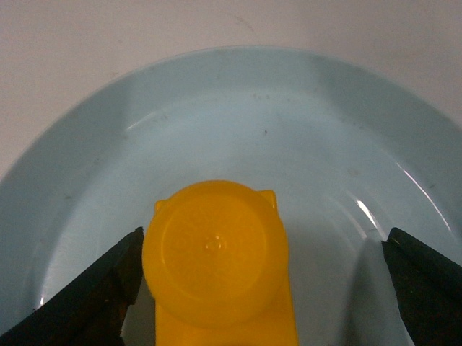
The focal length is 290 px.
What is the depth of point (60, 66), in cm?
14.4
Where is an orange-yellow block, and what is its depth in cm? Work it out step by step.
Position in the image: (215, 249)
Edges: (144, 274), (287, 259)
Apparent size = √((287 − 144)² + (274 − 259)²) = 144 px
True size ≈ 3.2 cm
Depth = focal length × true size / apparent size = 290 × 3.2 / 144 = 6.4 cm
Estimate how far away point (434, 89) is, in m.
0.14
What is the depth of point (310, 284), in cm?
10.1
